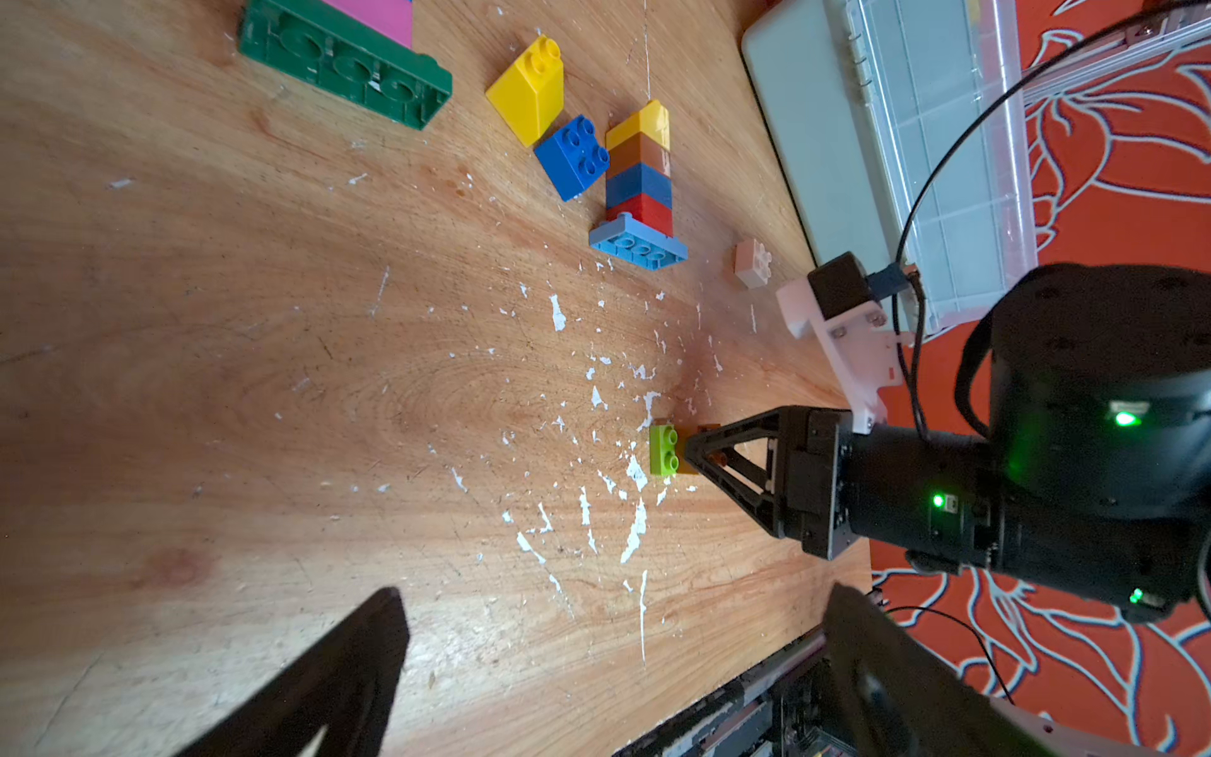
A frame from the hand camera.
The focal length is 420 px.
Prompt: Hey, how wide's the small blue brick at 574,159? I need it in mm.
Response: Roughly 35 millimeters

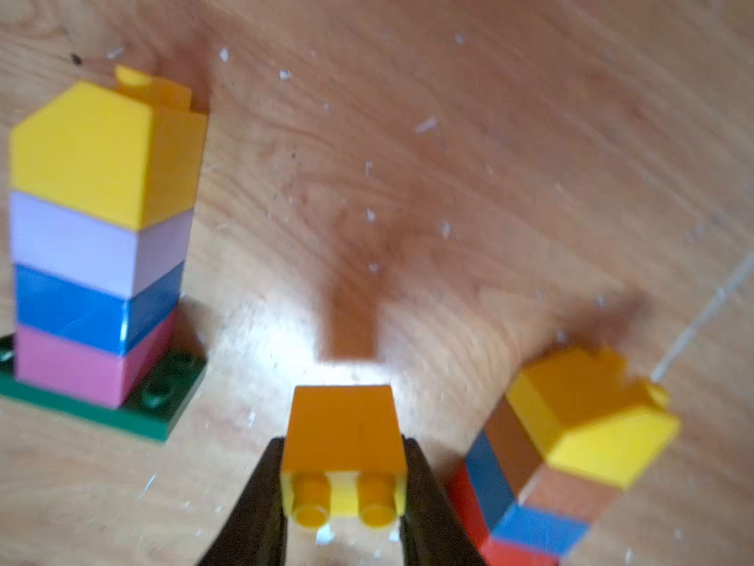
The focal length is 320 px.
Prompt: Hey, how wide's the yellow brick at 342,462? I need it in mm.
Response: Roughly 31 millimeters

